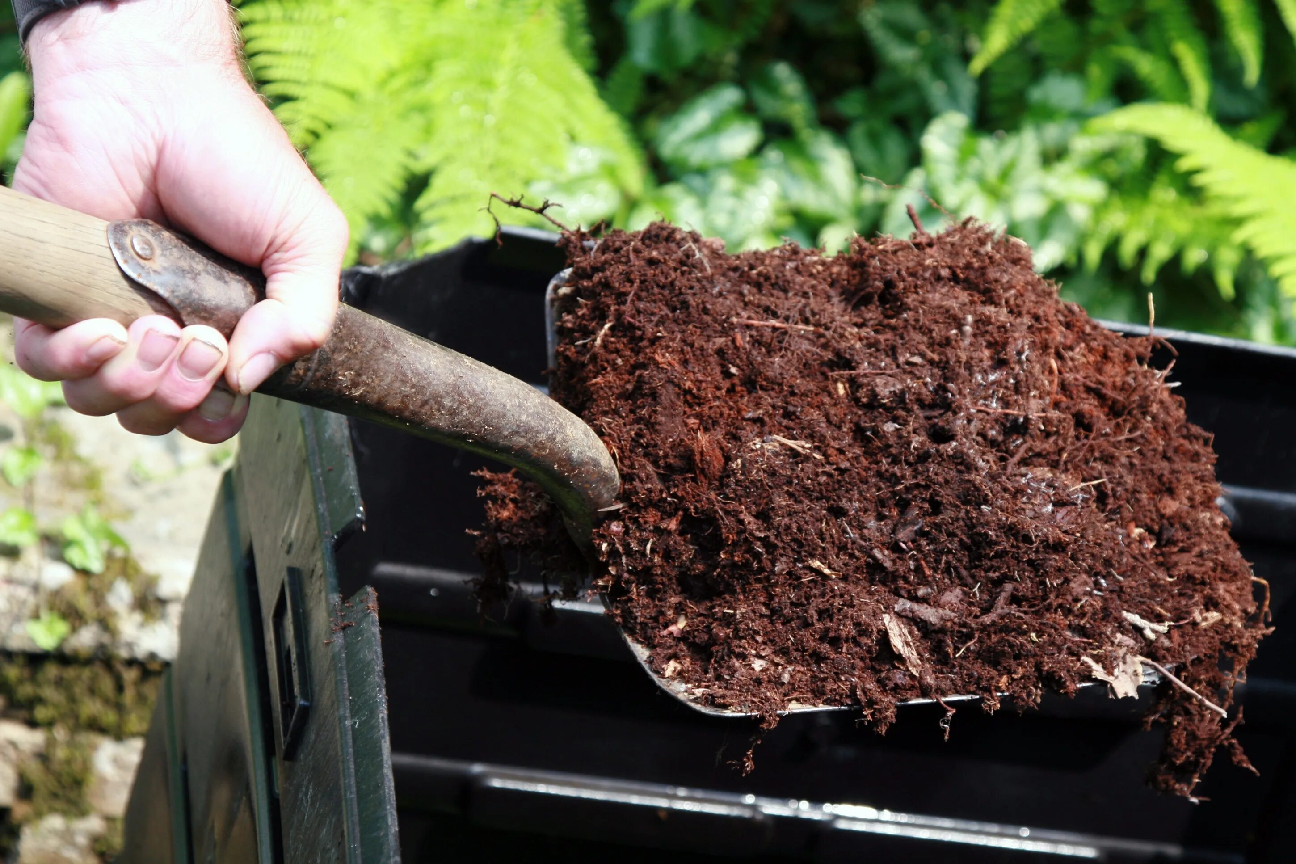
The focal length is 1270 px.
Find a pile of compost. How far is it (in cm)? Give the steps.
Position in the image: (889, 481)
Endpoints: (559, 377), (1259, 610)
Apparent size = sqrt((1259 - 559)^2 + (610 - 377)^2) = 738 px
Actual size ≈ 30.0 cm
Depth = focal length * actual size / apparent size = 1270 * 30.0 / 738 = 51.6 cm
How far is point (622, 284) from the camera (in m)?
0.536
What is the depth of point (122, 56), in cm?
45.5
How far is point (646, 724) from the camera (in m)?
0.711
